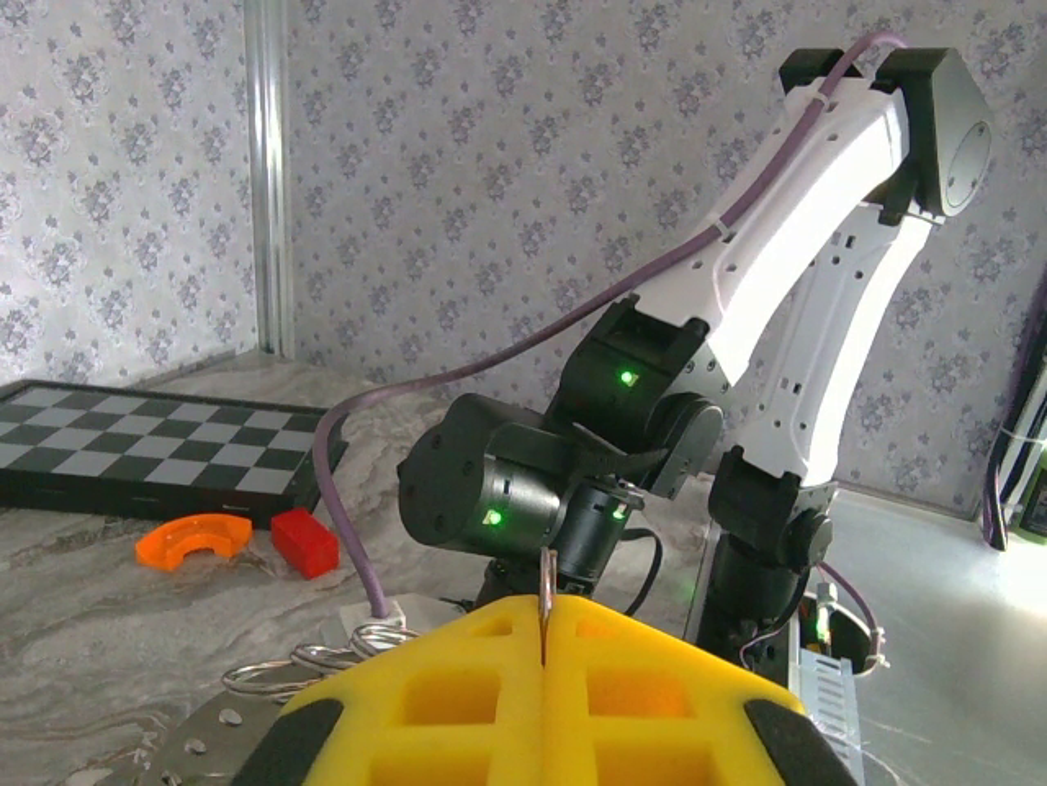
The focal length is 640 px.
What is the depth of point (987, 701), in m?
0.485
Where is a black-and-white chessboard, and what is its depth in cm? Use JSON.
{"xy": [161, 457], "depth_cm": 59.2}
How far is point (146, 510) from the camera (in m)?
0.563
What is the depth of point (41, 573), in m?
0.494
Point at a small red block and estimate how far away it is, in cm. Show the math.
Pixel: (306, 544)
Opposite edges: (287, 560), (321, 526)
Span in the image = √((321 - 287)² + (560 - 526)²) = 48 px
Real span ≈ 4.0 cm
Depth = focal length × real span / span in the image = 640 × 4.0 / 48 = 53.3 cm
